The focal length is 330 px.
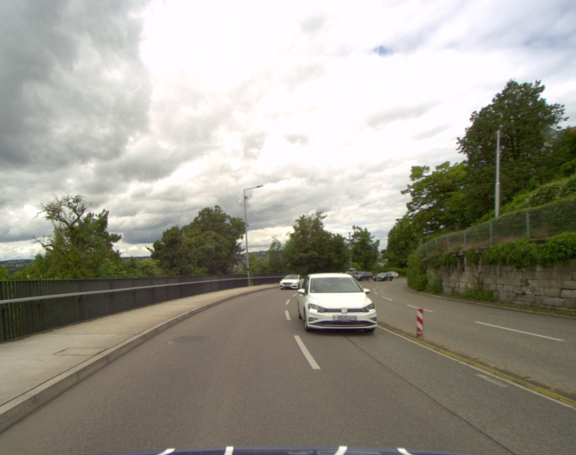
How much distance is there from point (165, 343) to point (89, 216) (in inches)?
479

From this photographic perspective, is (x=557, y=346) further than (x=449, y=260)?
No

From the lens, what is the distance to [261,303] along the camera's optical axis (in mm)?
18753

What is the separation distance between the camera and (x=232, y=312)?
1395 cm

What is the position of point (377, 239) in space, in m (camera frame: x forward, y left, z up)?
(79.40, -18.72, -3.04)

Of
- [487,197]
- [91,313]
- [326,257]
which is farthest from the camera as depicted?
[326,257]

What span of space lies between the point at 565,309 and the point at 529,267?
1920 mm

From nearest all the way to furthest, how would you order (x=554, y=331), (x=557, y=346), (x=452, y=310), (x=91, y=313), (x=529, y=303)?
(x=557, y=346)
(x=91, y=313)
(x=554, y=331)
(x=529, y=303)
(x=452, y=310)

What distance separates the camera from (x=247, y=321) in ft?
38.1

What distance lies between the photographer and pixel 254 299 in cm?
2157

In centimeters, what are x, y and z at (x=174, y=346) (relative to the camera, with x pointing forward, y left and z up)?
(733, 273, -280)

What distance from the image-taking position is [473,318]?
43.5 feet

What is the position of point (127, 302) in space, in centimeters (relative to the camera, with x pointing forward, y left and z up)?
(1211, 640, -290)

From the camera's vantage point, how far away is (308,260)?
55718 millimetres

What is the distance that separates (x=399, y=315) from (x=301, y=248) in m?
42.0

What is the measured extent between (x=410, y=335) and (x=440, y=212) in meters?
35.9

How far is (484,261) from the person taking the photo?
17.9m

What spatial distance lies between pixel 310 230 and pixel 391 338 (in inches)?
1870

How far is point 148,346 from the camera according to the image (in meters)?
7.14

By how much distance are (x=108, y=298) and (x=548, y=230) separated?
53.5ft

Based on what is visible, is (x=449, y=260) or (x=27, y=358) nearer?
(x=27, y=358)

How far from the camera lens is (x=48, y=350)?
582 centimetres

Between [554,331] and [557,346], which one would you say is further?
[554,331]
